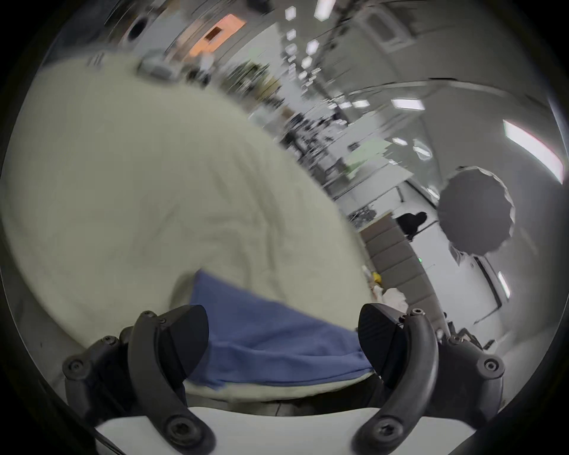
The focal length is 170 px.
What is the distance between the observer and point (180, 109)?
1.092 feet

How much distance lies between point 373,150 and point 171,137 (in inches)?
177.77

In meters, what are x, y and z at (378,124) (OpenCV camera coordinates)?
(3.444, -3.795, 4.801)

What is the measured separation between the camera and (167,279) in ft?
0.478

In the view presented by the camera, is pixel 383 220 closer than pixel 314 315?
No

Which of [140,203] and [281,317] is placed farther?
[281,317]

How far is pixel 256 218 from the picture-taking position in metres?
0.344

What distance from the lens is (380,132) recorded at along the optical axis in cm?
493.3

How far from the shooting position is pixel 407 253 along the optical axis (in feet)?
3.284

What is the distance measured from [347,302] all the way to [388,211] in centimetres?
119.1

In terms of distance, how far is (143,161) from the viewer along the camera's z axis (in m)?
0.185

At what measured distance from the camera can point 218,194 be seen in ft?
0.954

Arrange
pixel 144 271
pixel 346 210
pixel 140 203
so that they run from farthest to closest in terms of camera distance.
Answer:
pixel 346 210, pixel 140 203, pixel 144 271

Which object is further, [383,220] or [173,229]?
[383,220]

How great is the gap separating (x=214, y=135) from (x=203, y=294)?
424 mm

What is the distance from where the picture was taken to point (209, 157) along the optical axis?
13.00 inches

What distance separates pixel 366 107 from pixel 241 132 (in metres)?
7.558

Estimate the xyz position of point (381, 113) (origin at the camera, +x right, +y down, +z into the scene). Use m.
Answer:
(3.546, -4.200, 4.560)

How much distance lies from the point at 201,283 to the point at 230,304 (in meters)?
0.044

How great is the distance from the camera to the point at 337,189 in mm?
4083

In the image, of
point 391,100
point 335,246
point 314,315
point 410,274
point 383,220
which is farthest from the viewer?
point 391,100

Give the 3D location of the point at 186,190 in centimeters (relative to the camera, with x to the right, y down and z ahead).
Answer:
(-15.6, -5.9, 23.4)

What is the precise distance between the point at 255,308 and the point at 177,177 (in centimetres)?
23.4
